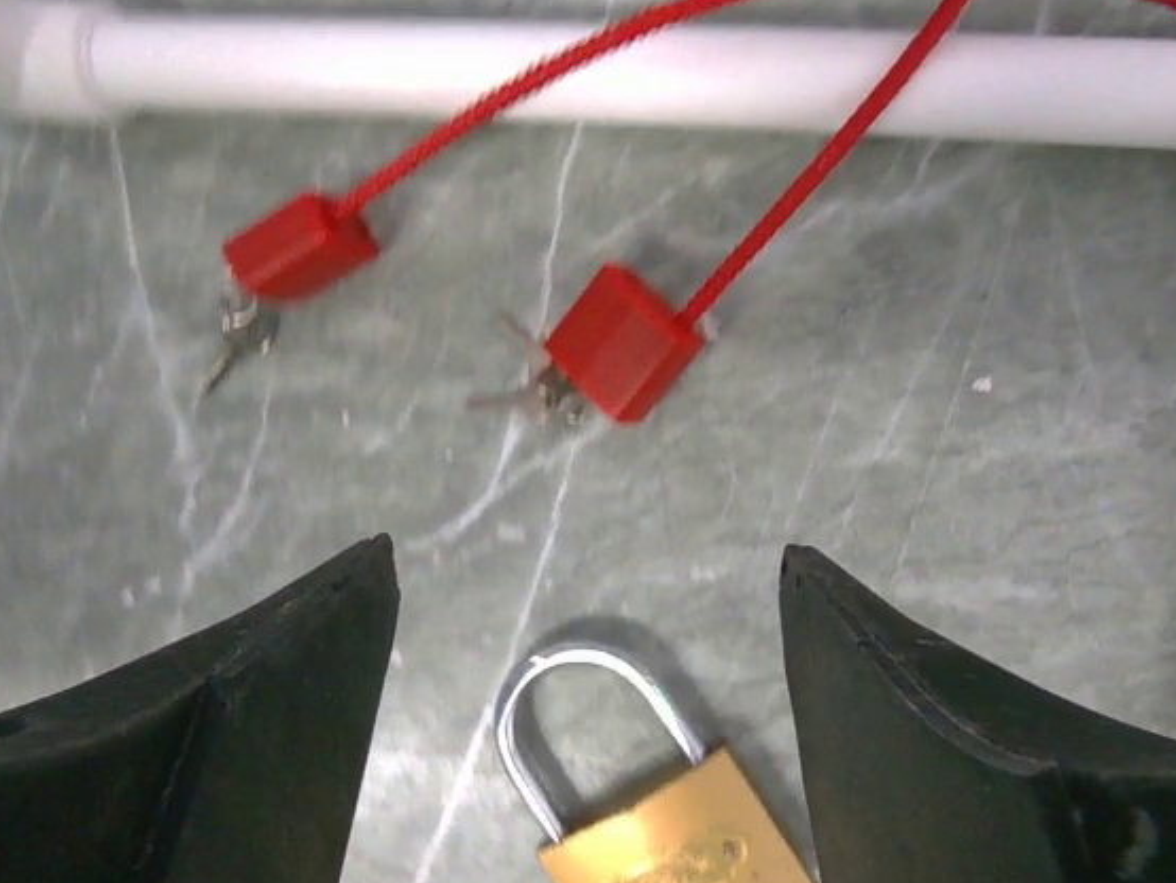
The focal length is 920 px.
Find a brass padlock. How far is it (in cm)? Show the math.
Position in the image: (680, 877)
Edge pixels: (542, 861), (718, 749)
Apparent size = √((718 - 542)² + (861 - 749)²) = 209 px
True size ≈ 6.2 cm
Distance from the camera = focal length · true size / apparent size = 920 · 6.2 / 209 = 27.3 cm
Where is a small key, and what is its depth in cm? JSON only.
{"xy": [249, 319], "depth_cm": 27.9}
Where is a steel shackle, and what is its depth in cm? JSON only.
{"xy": [567, 654], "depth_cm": 27.3}
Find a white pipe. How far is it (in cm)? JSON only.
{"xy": [1107, 92], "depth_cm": 22.2}
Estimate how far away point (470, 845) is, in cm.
28.8
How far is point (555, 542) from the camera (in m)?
0.276
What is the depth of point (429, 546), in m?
0.282
